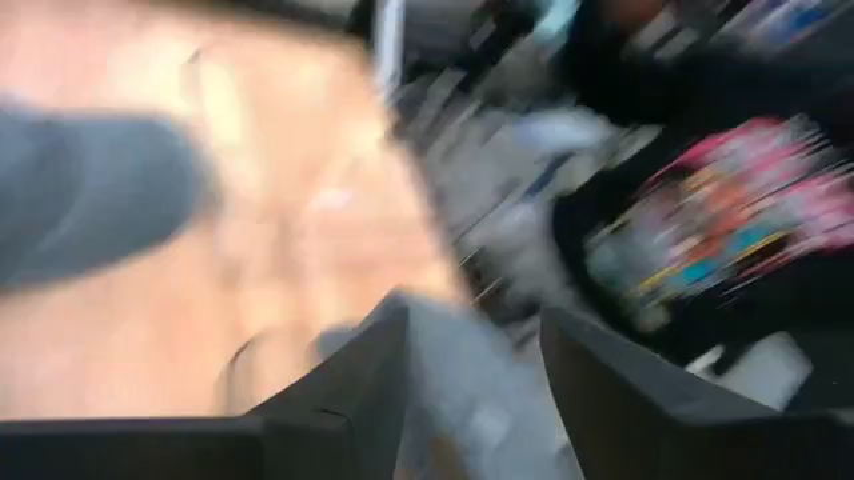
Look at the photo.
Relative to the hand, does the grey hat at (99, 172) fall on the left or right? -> left
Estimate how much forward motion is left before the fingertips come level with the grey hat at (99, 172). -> 20.9 centimeters
